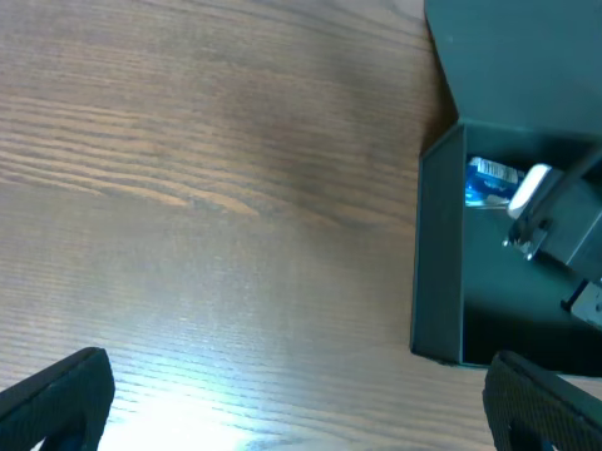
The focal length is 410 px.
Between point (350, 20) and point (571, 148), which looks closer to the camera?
point (571, 148)

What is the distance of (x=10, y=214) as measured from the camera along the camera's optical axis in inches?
13.39

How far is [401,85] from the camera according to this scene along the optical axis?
1.316 ft

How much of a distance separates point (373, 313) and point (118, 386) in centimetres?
22.0

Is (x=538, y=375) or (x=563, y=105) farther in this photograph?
(x=563, y=105)

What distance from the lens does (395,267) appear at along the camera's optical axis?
36.8 cm

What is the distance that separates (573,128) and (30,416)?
0.381m

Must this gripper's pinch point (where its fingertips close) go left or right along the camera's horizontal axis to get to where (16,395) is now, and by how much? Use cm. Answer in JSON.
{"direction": "left", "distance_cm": 4.6}

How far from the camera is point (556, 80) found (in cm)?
36.3

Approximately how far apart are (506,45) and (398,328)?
11.30 inches

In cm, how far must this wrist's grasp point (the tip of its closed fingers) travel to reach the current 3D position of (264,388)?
26.4

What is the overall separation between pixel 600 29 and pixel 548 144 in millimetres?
223

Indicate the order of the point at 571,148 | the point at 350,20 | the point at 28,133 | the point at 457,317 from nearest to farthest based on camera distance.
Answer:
1. the point at 457,317
2. the point at 571,148
3. the point at 28,133
4. the point at 350,20

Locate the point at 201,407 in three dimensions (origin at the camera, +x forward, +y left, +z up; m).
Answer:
(0.330, 0.082, -0.149)

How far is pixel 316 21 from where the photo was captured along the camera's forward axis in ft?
1.325

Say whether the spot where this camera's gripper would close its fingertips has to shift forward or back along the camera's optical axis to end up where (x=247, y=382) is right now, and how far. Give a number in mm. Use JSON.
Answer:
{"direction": "forward", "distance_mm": 242}

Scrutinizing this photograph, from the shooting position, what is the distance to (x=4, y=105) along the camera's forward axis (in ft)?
1.166

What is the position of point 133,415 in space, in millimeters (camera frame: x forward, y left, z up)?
(323, 135, -153)

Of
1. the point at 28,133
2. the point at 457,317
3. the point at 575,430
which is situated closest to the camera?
the point at 575,430

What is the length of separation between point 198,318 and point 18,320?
0.479 feet

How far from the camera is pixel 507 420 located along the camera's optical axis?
8.6 centimetres

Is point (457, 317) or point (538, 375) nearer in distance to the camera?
point (538, 375)

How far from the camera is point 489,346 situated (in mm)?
361

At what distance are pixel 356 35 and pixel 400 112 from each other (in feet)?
0.295

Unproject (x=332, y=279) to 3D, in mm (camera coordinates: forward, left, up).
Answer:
(360, -28, -48)

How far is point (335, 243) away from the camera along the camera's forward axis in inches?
14.40

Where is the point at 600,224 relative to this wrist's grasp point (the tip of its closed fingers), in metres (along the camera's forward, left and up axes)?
(0.154, -0.185, 0.034)
